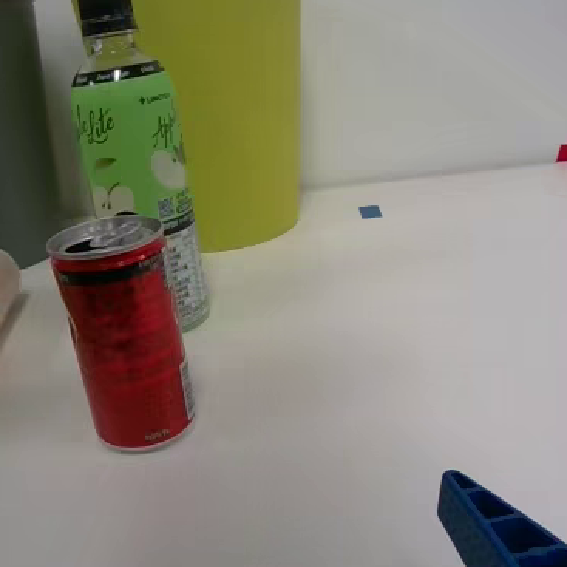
- Which is nearest the camera out of the green bottle and the red can?
- the red can
- How wide is the red can, so I know how far to open the claw?
- around 48 mm
- Quick check: how far is the red can at <118, 295> from the green bottle at <125, 118>?
- around 132 mm
